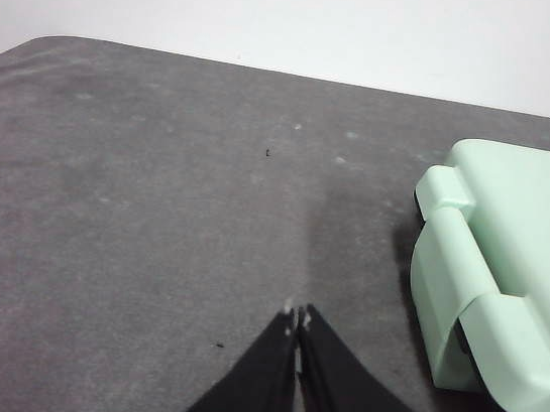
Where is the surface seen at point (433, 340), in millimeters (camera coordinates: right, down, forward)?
(87, 74, 248)

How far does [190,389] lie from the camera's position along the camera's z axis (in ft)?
0.77

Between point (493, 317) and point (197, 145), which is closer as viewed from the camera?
point (493, 317)

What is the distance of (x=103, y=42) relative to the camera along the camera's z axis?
0.68 meters

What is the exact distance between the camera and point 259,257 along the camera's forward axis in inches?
12.76

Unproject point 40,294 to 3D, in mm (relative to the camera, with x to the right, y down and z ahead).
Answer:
(-135, 51, 272)

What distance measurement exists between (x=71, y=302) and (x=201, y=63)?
476 mm

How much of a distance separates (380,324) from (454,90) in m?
0.52

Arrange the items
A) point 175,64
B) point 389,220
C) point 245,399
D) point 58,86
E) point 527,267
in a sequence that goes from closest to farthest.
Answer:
point 245,399 < point 527,267 < point 389,220 < point 58,86 < point 175,64

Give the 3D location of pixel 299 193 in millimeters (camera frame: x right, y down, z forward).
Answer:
(21, -11, 402)

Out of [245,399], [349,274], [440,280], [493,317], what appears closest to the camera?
[245,399]

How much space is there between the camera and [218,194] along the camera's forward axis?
0.38 meters

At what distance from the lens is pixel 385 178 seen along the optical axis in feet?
1.47

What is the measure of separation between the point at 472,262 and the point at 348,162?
0.833ft

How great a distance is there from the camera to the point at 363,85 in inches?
27.39

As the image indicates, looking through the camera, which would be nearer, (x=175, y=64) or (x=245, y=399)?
(x=245, y=399)

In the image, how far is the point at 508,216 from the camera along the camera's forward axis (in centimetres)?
24.5

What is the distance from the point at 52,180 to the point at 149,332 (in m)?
0.17

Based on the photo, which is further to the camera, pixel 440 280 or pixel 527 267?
pixel 440 280

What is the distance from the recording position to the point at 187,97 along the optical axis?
1.816ft

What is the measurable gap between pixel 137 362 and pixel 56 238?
0.12m

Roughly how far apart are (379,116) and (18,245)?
439 mm

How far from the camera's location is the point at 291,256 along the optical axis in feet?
1.08
